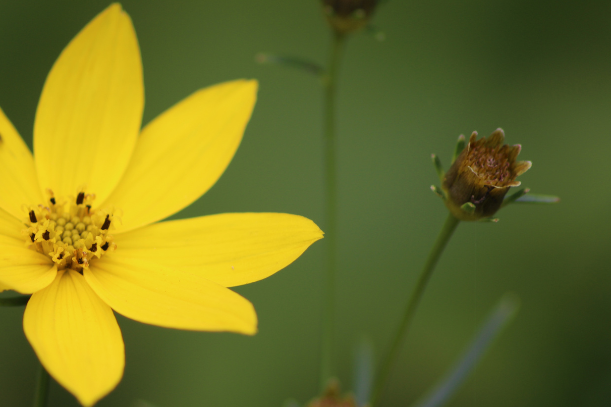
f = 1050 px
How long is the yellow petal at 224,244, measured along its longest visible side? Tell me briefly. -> Probably 2 centimetres.
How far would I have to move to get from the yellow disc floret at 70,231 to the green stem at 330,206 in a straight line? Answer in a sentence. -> They're about 3 centimetres apart.
